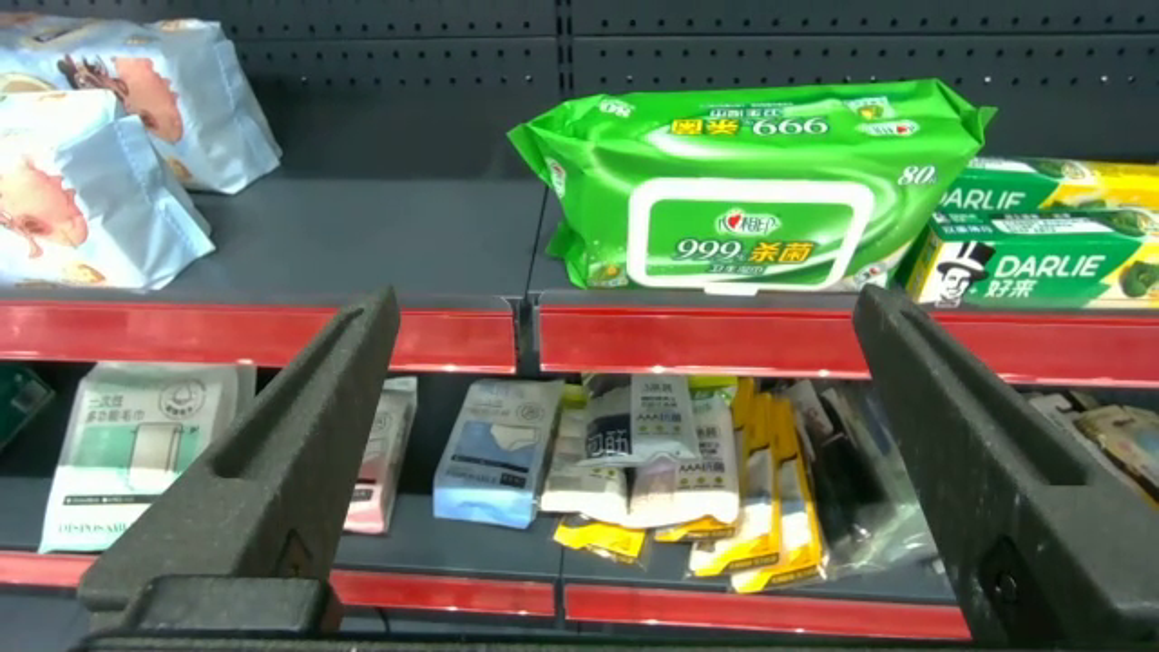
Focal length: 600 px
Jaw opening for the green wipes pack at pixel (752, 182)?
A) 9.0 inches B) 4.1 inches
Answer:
B)
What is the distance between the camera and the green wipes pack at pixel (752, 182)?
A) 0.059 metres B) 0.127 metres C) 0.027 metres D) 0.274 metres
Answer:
D)
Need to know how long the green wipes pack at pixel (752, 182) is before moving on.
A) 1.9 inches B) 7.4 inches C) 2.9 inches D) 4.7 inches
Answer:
B)
